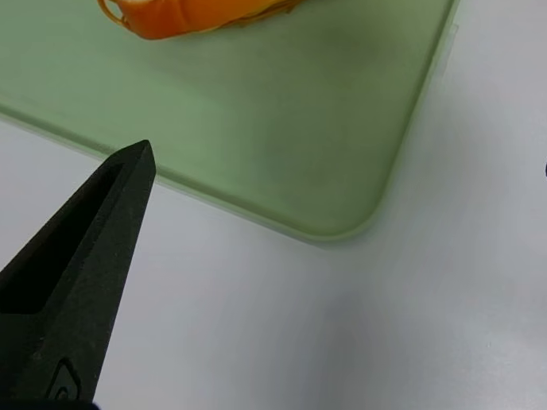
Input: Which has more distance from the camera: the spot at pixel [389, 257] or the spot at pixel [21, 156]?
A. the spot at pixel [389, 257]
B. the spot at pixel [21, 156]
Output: B.
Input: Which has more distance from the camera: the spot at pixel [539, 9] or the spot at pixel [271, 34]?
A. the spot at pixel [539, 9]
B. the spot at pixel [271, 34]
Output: B.
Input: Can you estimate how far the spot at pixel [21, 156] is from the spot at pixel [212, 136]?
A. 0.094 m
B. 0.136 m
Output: B.
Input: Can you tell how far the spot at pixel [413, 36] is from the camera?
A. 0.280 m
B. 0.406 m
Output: A.
